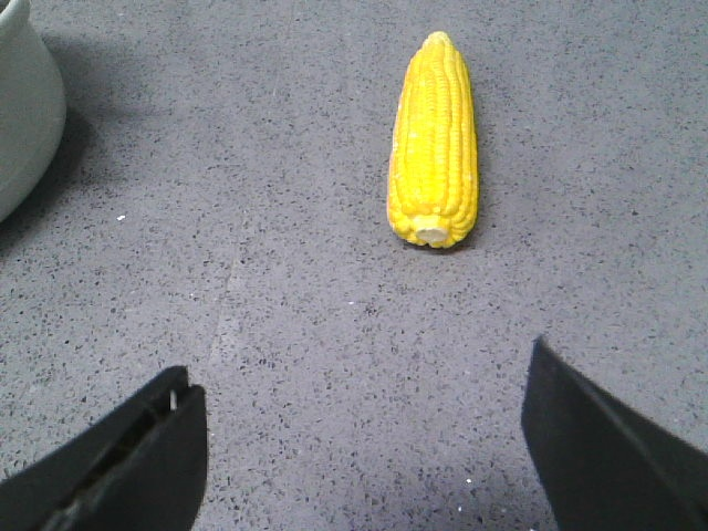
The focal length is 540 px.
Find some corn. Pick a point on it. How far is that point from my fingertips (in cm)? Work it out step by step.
Where the fingertips would meet: pixel (364, 402), depth ≈ 11.7 cm
Corn: pixel (434, 181), depth ≈ 29.4 cm
Ahead = object depth - fingertip depth = 29.4 - 11.7 = 17.7 cm
Right of the fingertips ≈ 4.2 cm
Down from the fingertips ≈ -7.0 cm
Total distance = sqrt(ahead^2 + right^2 + down^2) = sqrt(17.7^2 + 4.2^2 + (-7.0)^2) = 19.5 cm
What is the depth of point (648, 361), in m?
0.276
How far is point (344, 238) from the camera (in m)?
0.332
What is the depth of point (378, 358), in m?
0.284
